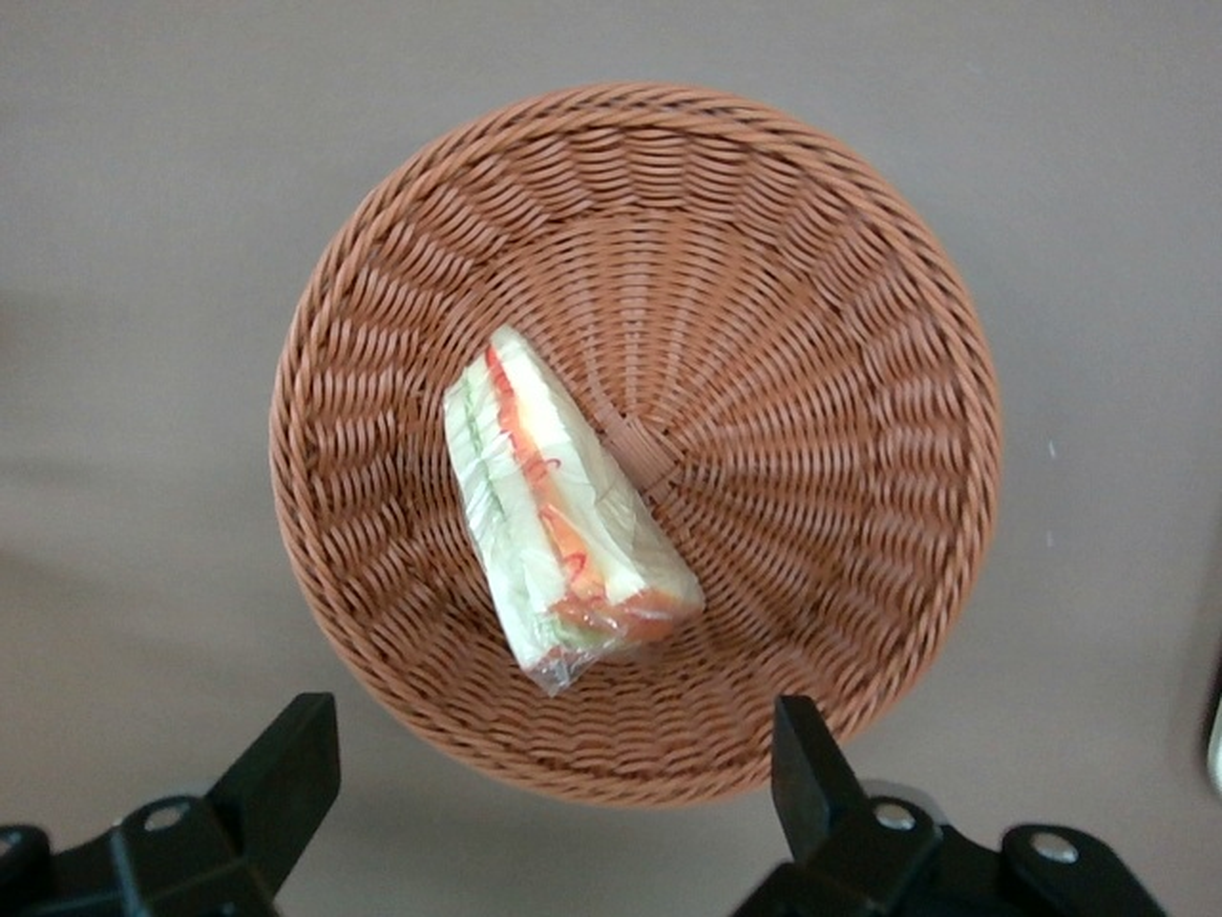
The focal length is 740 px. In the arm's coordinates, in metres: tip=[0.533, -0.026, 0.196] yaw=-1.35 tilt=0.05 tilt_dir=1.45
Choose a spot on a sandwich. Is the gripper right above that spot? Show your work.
Sandwich: at (564, 509)
Where the gripper would land: (586, 607)
Error right in the image ≈ -0.008 m
Error up in the image ≈ 0.026 m
Image right, in the arm's axes = (cos(yaw), sin(yaw)) = (cos(-1.35), sin(-1.35)) = (0.219, -0.976)
Image up, in the arm's axes = (-sin(yaw), cos(yaw)) = (0.976, 0.219)
Move = error right × image right + error up × image up = -0.008 × (0.219, -0.976) + 0.026 × (0.976, 0.219) = (0.024, 0.014) m
Goal = tip + move = (0.533, -0.026) + (0.024, 0.014) = (0.557, -0.012) m
Length of the move = √(0.024² + 0.014²) = 0.028 m
Lined up (within 0.02 m)? 0.028 ≥ 0.02, so no
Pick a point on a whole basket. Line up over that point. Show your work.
Whole basket: at (841, 383)
Where the gripper would land: (586, 607)
Error right in the image ≈ 0.104 m
Error up in the image ≈ 0.064 m
Image right, in the arm's axes = (cos(yaw), sin(yaw)) = (cos(-1.35), sin(-1.35)) = (0.219, -0.976)
Image up, in the arm's axes = (-sin(yaw), cos(yaw)) = (0.976, 0.219)
Move = error right × image right + error up × image up = 0.104 × (0.219, -0.976) + 0.064 × (0.976, 0.219) = (0.085, -0.087) m
Goal = tip + move = (0.533, -0.026) + (0.085, -0.087) = (0.618, -0.113) m
Length of the move = √(0.085² + (-0.087)²) = 0.122 m
Lined up already (within 0.02 m)? 0.122 ≥ 0.02, so no
